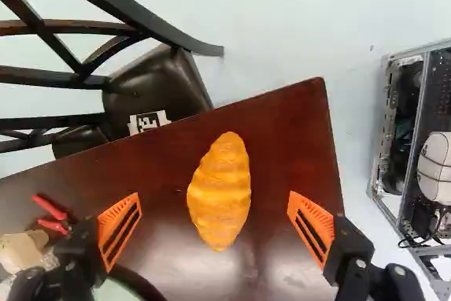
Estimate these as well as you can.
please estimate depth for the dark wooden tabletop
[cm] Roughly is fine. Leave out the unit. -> 17
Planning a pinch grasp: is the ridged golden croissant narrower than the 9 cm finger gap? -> Yes
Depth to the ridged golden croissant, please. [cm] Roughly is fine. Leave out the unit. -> 17
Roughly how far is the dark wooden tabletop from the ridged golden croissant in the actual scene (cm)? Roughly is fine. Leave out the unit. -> 8
